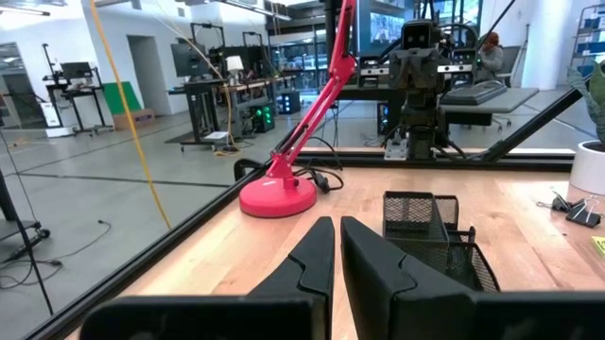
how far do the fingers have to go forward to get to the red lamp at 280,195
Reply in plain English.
408 millimeters in the pointing direction.
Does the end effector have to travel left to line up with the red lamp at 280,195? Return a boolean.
True
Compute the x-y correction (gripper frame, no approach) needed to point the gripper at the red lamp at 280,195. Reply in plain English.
It's 56 millimeters to the left and 169 millimeters down.
